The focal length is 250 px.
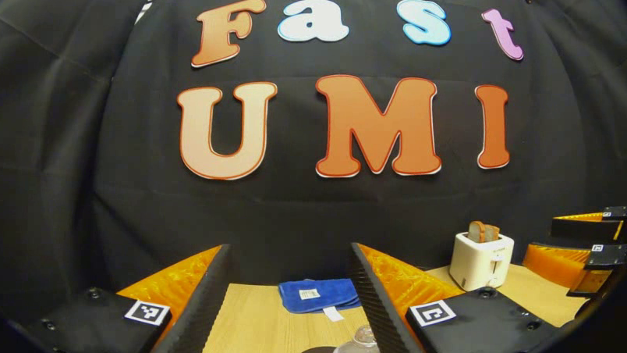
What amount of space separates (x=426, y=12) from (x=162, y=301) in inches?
42.03

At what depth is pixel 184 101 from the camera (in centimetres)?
65.4

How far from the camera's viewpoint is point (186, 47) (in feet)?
2.329

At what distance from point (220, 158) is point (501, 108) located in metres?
0.887

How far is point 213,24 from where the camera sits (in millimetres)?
730

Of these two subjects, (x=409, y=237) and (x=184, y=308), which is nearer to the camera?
(x=184, y=308)

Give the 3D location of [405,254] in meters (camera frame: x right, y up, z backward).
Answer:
(0.274, -0.269, -0.680)

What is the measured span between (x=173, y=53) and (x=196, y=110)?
344 millimetres

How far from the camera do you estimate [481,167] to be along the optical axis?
2.079ft

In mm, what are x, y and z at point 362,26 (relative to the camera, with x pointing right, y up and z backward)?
(178, 555, -678)

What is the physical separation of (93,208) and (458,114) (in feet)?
3.979

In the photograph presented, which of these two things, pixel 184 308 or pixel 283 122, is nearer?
pixel 184 308

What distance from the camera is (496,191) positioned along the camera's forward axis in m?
0.607

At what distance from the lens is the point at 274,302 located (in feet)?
1.881

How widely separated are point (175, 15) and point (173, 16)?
14 mm

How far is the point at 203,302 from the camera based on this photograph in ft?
0.291

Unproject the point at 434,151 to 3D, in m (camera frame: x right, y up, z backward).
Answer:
(0.340, 0.066, -0.636)

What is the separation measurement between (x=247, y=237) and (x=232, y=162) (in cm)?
22.8

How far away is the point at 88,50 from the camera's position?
1.682 feet

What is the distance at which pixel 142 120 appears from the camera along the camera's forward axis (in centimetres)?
64.7
